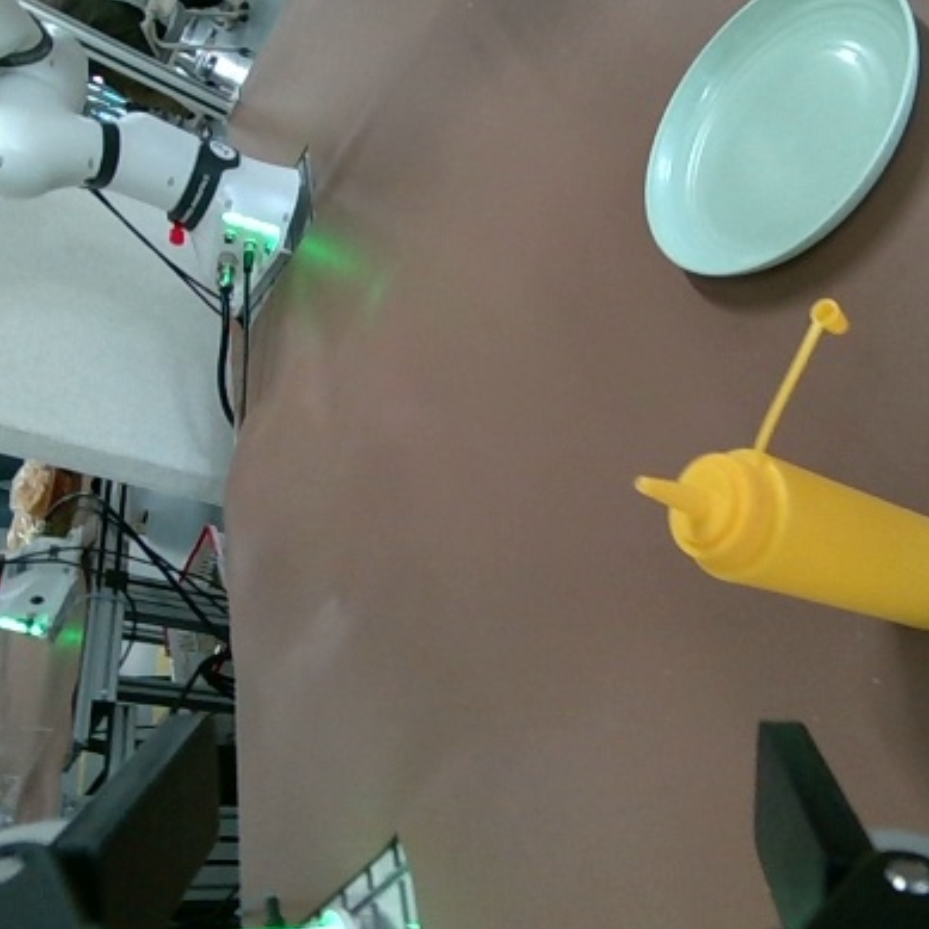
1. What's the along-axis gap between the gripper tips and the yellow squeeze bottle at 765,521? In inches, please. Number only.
5.9
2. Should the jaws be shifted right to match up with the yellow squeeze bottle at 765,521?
Yes.
